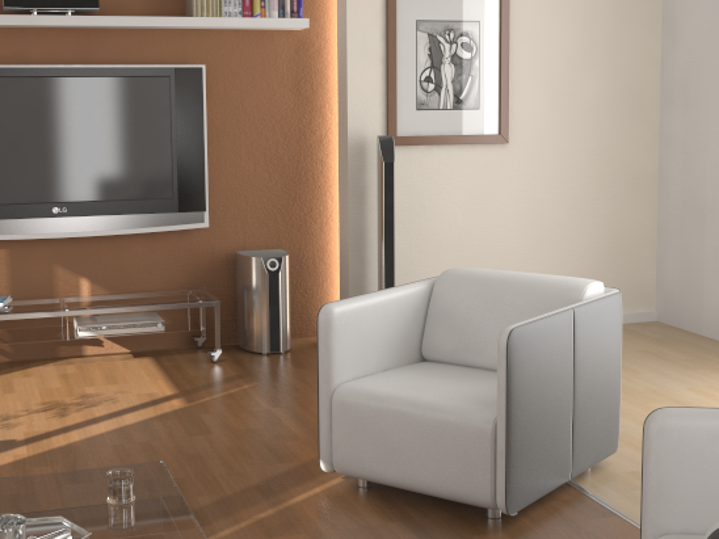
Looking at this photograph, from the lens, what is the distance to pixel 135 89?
6.10 m

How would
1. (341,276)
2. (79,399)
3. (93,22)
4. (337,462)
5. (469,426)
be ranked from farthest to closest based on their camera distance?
(341,276) → (93,22) → (79,399) → (337,462) → (469,426)

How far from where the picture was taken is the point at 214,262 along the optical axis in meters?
6.47

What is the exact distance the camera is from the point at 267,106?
6443mm

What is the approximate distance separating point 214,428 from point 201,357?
53.5 inches

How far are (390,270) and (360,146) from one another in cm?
71

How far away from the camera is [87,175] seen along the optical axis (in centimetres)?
608

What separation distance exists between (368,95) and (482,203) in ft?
3.05

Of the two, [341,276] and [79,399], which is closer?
[79,399]

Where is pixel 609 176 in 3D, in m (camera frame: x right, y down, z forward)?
(1.48, -0.55, 6.92)

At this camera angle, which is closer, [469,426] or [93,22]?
[469,426]

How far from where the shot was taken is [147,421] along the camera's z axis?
5.01 metres

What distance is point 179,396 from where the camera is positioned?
542cm

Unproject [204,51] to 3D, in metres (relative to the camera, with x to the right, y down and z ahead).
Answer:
(-0.85, -1.19, 6.29)

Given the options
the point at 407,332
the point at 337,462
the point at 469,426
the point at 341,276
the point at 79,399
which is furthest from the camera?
the point at 341,276

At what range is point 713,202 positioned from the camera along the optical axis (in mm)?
6541

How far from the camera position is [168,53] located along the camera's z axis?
622 centimetres

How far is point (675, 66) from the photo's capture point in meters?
6.80

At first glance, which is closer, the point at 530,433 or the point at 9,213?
the point at 530,433

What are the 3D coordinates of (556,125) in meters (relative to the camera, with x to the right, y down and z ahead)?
(1.15, -0.84, 6.76)

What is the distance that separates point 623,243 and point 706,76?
111 centimetres

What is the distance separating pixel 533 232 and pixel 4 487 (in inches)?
163

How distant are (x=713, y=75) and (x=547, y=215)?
1206 millimetres
